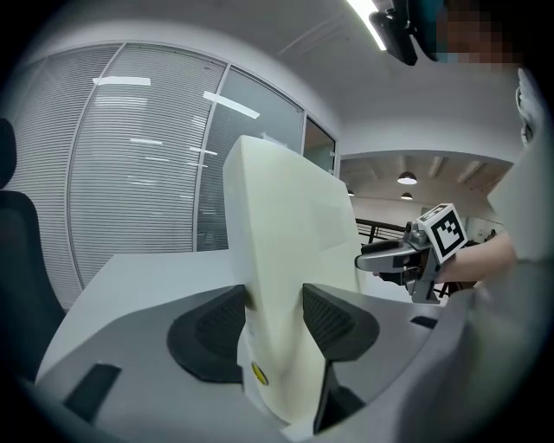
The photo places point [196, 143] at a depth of 82.4 cm.
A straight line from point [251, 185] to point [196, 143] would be 109.1 cm long.
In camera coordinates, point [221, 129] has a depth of 90.9 cm.
